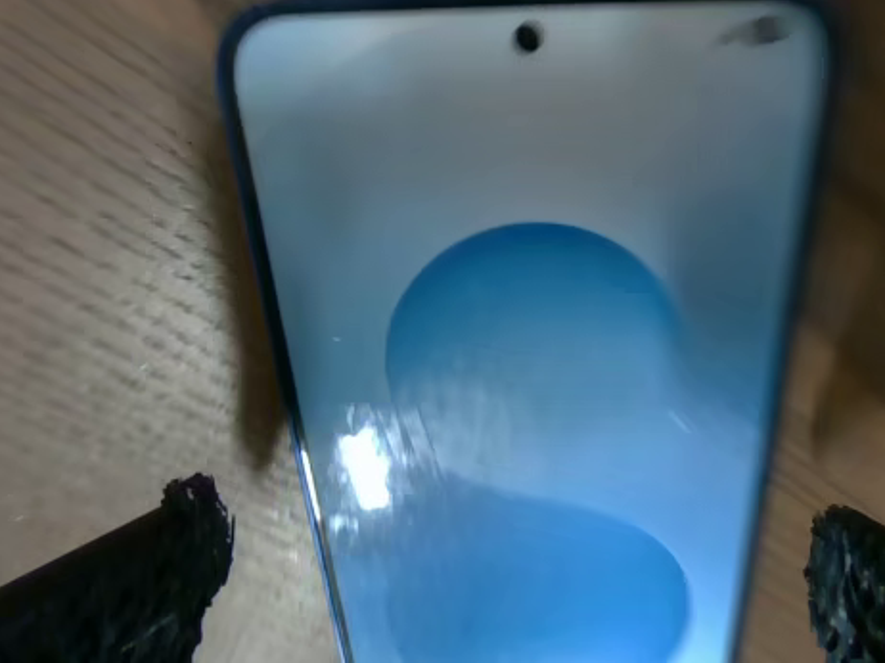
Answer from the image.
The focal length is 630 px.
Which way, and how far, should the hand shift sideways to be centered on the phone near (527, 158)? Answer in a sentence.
The lateral shift required before the jaws line up with the phone is 0.2 centimetres to the right.

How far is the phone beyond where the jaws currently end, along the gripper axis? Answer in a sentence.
The along-axis distance from the fingertips to the phone works out to 1.2 centimetres.

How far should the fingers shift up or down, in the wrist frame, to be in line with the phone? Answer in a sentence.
Relative to where the jaws point in the wrist view, the phone is 5.5 centimetres up.

